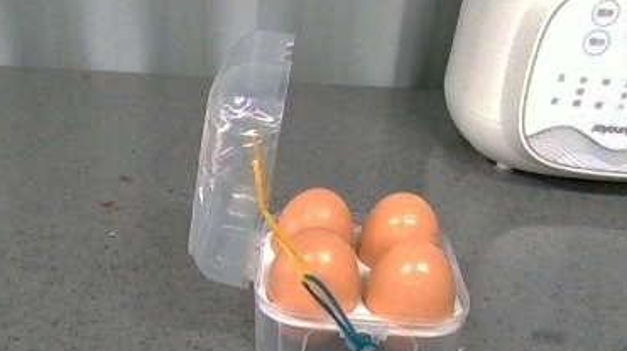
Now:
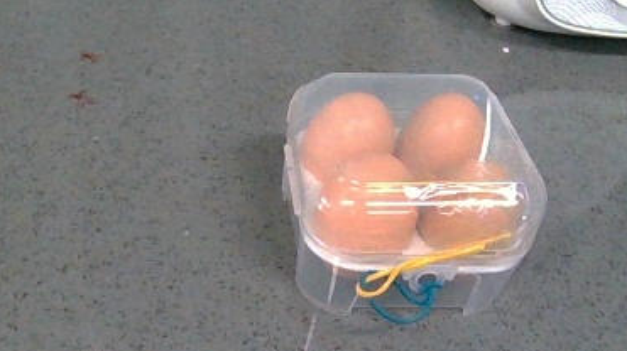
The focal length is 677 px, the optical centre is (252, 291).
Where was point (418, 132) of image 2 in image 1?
[371, 222]
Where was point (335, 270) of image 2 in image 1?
[280, 327]
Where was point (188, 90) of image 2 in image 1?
hidden
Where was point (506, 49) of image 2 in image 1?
[502, 187]
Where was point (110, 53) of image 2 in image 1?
[144, 177]
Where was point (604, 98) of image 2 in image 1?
[593, 227]
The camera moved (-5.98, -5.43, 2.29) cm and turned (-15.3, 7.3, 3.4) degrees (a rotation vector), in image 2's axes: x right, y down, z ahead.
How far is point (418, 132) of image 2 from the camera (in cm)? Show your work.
In image 1: (371, 222)
Lens distortion: small
With the camera's turn undone = (371, 222) rotated by (15.3, -7.3, -3.4) degrees = (278, 27)
Parallax in x = 278 - 418 = -140 px
Pixels from centre = 278 - 252 = 26 px
Depth = (focal length * move right - pixels from centre * move ahead) / parallax = (677 * (-5.98) - 26 * 2.29) / (-140) = (-4048.46 - 59.54) / (-140) = -4108 / (-140) = 29.3 cm
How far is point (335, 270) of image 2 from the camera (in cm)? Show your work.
In image 1: (280, 327)
Lens distortion: small
With the camera's turn undone = (280, 327) rotated by (15.3, -7.3, -3.4) degrees = (189, 144)
Parallax in x = 189 - 335 = -146 px
Pixels from centre = 189 - 252 = -63 px
Depth = (focal length * move right - pixels from centre * move ahead) / parallax = (677 * (-5.98) - (-63) * 2.29) / (-146) = (-4048.46 - (-144.27)) / (-146) = -3904.19 / (-146) = 26.7 cm
